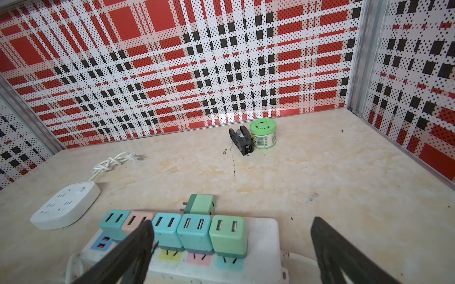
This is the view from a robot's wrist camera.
If a robot wrongly reported which side of the long power strip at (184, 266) the white square socket block at (68, 204) is on, what did it report, right or left?
=> Right
Would the plug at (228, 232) take up less of the picture if it were relocated to the white square socket block at (68, 204)'s position?
=> Yes
Suppose the white square socket block at (68, 204) leans over sideways onto the long power strip. Which side of the white square socket block at (68, 204) should be propped, left or right, camera's view?
=> Right
Reading the picture upward from its lower edge, which comes last, the white square socket block at (68, 204) or the long power strip?
=> The white square socket block
